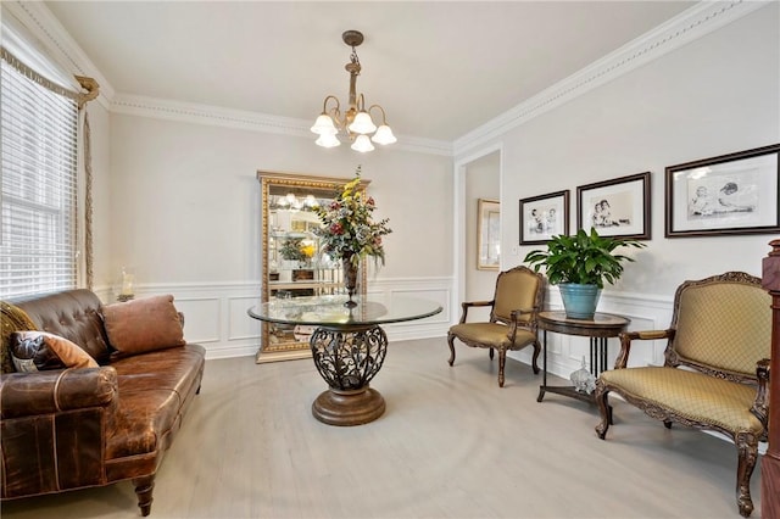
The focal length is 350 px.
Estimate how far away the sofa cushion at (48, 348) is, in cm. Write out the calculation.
Endpoints: (14, 365), (95, 360)
Real size ~ 34.7 cm
Size in pixels = sqrt((95 - 14)**2 + (365 - 360)**2) = 81 px
Depth = focal length * real size / size in pixels = 350 * 34.7 / 81 = 149.9 cm
